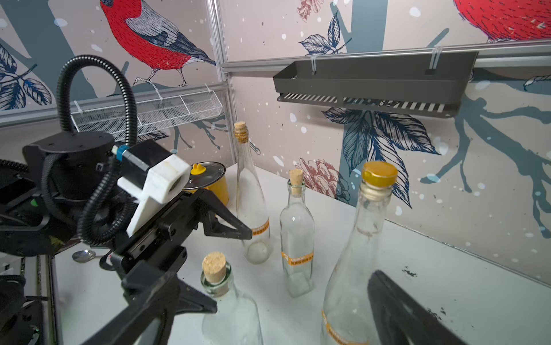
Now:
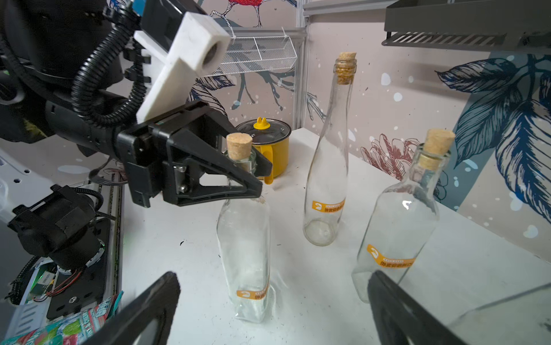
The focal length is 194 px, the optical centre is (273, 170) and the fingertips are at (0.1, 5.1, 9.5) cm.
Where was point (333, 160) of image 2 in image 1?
[252, 194]
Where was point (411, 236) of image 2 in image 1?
[304, 239]
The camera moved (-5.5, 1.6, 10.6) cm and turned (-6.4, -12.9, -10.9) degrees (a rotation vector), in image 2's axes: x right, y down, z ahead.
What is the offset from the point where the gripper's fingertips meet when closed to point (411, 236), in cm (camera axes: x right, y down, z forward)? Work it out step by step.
Match in image 1: (304, 239)
Lens distortion: small
With the camera's turn undone = (304, 239) rotated by (6.4, 12.9, 10.9) degrees = (337, 227)
Shift in x = 337 − 411 = -74 px
Pixels from centre = 337 − 273 = 64 px
Depth = (focal length × move right − pixels from centre × move ahead) ÷ shift = (194 × (-5.5) − 64 × 10.6) ÷ (-74) = (-1067 − 678.4) ÷ (-74) = -1745.4 ÷ (-74) = 23.6 cm
Right of the camera ≈ 16.8 cm
Down from the camera ≈ 7.6 cm
From the fingertips = (right, down, depth) − fingertips = (16.8, 7.6, 23.6) − (0.1, 5.1, 9.5) = (16.7, 2.5, 14.1) cm
Between the fingers? no
